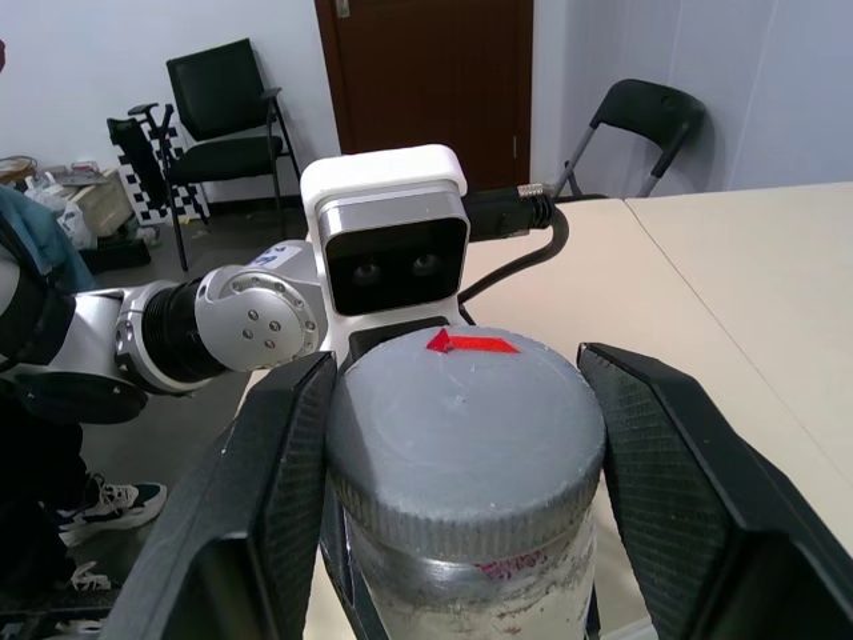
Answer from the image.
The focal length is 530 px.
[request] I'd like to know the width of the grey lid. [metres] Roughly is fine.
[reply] 0.04
